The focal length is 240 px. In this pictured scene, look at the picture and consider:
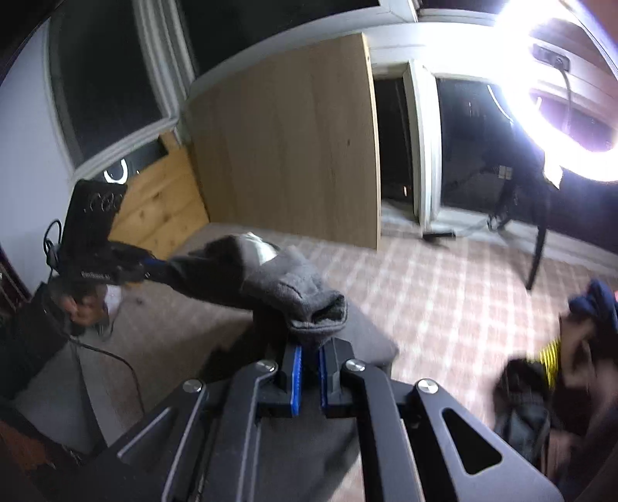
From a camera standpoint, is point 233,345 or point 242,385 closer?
point 242,385

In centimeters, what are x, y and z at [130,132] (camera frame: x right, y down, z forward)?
(-59.1, -40.9, 54.4)

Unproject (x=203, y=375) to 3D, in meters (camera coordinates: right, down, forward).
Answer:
(-0.166, 0.190, 0.314)

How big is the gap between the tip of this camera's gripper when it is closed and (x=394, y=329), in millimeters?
243

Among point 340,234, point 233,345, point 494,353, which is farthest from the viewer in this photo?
point 340,234

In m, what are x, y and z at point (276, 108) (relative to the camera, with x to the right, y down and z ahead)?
(-0.067, -0.303, 0.421)

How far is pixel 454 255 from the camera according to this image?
400mm

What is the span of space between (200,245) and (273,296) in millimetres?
629

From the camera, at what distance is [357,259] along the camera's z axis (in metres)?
0.460

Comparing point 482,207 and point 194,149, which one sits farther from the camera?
point 194,149

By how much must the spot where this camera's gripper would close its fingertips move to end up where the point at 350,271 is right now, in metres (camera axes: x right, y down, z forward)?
(0.078, -0.007, 0.311)

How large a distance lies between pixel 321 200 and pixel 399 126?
0.228m

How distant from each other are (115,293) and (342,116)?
76.1cm

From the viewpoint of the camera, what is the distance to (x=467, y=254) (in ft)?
1.290

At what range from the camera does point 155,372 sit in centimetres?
33.7

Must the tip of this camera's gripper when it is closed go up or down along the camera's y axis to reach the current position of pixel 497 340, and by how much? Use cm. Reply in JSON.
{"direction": "down", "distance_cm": 8.8}

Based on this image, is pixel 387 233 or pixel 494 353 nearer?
pixel 494 353

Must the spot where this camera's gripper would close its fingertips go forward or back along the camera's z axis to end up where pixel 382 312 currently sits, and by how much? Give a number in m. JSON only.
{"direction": "forward", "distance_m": 0.223}

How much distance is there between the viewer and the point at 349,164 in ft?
1.329

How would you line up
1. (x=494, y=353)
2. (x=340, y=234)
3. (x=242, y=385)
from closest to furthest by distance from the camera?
(x=242, y=385), (x=494, y=353), (x=340, y=234)

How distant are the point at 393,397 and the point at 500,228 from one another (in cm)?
55.2

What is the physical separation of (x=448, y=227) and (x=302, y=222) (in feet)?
1.084

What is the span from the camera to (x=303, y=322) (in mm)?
105

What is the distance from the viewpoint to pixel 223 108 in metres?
0.486

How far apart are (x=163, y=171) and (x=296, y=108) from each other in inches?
19.34

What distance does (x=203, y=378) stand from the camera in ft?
1.019

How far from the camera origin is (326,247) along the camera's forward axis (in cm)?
51.1
